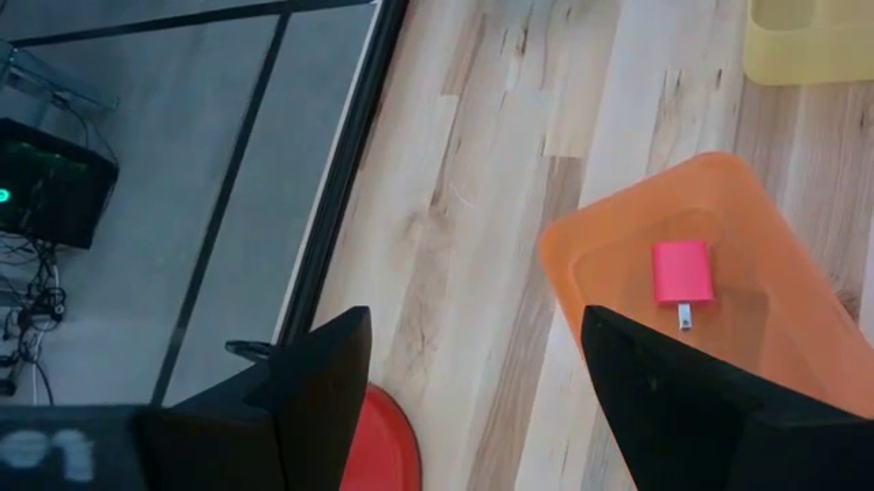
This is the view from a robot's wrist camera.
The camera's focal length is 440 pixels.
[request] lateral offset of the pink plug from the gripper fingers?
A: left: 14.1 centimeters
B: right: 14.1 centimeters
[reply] B
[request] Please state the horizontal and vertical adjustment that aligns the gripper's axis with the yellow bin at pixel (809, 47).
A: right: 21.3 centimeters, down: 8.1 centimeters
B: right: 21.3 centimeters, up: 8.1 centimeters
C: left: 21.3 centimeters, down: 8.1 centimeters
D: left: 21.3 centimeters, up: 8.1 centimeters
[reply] B
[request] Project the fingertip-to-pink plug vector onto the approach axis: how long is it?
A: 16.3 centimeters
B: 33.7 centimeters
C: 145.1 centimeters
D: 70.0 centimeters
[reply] A
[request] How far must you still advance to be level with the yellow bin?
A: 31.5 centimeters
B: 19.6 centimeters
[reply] B
